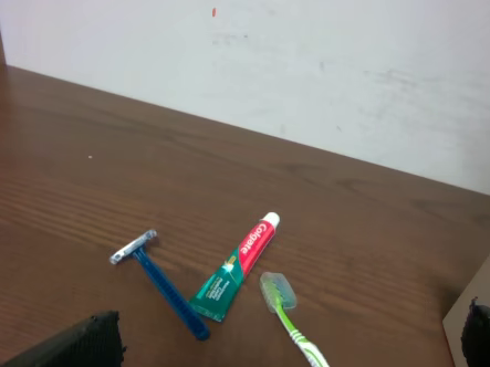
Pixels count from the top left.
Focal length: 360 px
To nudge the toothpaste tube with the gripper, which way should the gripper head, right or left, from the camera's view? left
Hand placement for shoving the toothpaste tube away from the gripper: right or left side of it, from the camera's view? right
